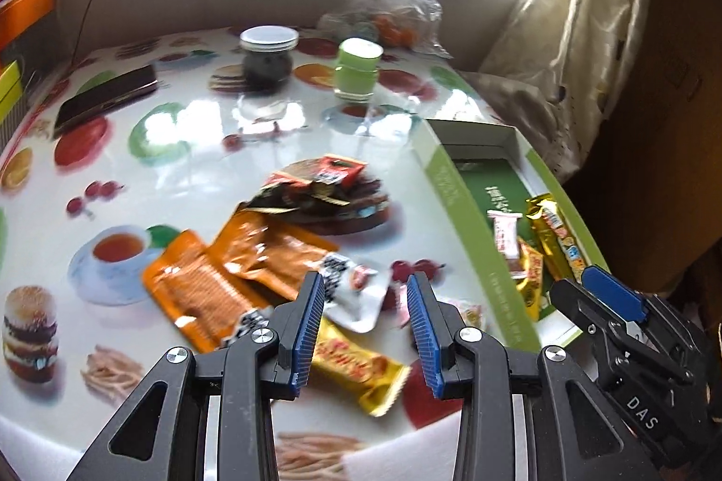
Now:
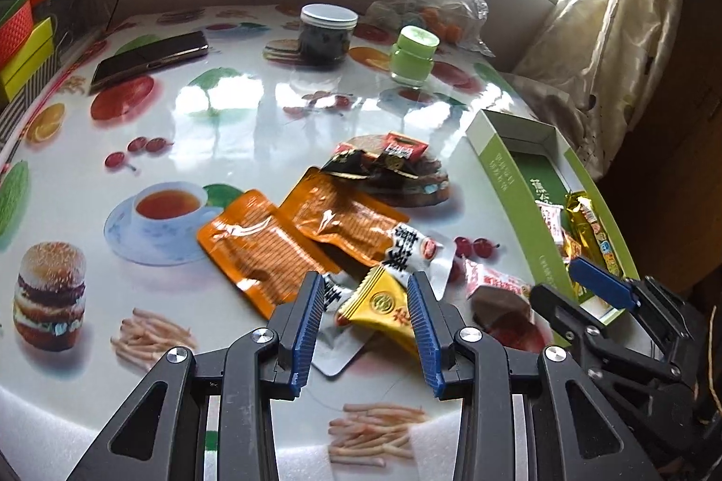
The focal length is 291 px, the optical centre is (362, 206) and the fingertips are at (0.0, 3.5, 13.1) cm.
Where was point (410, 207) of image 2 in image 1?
[343, 235]
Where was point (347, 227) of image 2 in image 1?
[274, 262]
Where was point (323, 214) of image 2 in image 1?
[252, 249]
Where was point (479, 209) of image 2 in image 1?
[422, 228]
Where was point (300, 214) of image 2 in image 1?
[230, 251]
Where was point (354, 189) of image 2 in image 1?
[283, 222]
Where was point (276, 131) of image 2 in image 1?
[216, 165]
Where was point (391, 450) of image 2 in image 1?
[327, 475]
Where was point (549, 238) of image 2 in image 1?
[498, 254]
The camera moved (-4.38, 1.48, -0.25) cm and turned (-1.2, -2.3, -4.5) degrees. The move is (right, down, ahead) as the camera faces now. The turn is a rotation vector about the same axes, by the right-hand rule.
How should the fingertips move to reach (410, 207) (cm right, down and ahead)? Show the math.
Same point in image 1: (343, 235)
Lens distortion: small
Without the rotation = (343, 235) rotated by (1.2, 2.3, 4.5) degrees = (353, 228)
Disparity in x = 353 - 410 = -57 px
Pixels from centre = 353 - 362 = -9 px
Depth = (focal length * move right - pixels from centre * move ahead) / disparity = (291 * (-4.38) - (-9) * (-0.25)) / (-57) = (-1274.58 - 2.25) / (-57) = -1276.83 / (-57) = 22.4 cm
Right of the camera = (x - centre x) * depth / focal length = (410 - 362) * 22.4 / 291 = 3.7 cm
Down from the camera = (y - centre y) * depth / focal length = (207 - 206) * 22.4 / 291 = 0.1 cm
From the fingertips = (right, down, depth) - fingertips = (3.7, 0.1, 22.4) - (0.0, 3.5, 13.1) = (3.7, -3.4, 9.3) cm
Would closing now pinch that exact spot? no
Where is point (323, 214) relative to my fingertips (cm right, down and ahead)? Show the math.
Same point in image 1: (252, 249)
Lens distortion: too large to triangulate
Depth by eye ≈ 19.2 cm
Right of the camera = (x - centre x) * depth / focal length = (323 - 362) * 19.2 / 291 = -2.6 cm
Down from the camera = (y - centre y) * depth / focal length = (214 - 206) * 19.2 / 291 = 0.5 cm
From the fingertips = (right, down, depth) - fingertips = (-2.6, 0.5, 19.2) - (0.0, 3.5, 13.1) = (-2.6, -3.0, 6.1) cm
Would closing now pinch that exact spot? no
